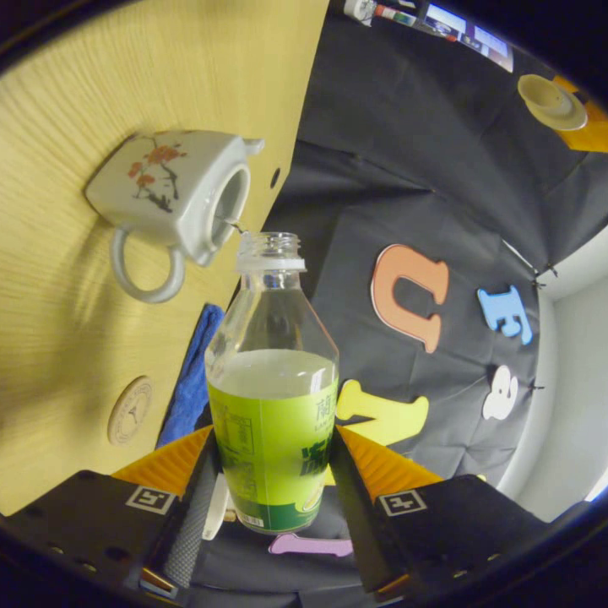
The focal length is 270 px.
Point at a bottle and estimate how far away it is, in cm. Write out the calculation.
Pixel: (272, 351)
Endpoints: (208, 382), (337, 382)
Size in pixels = 337 - 208 = 129 px
True size ≈ 5.5 cm
Depth = focal length × true size / size in pixels = 270 × 5.5 / 129 = 11.5 cm
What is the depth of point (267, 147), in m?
0.408
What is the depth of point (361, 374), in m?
0.686
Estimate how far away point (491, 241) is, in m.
0.940
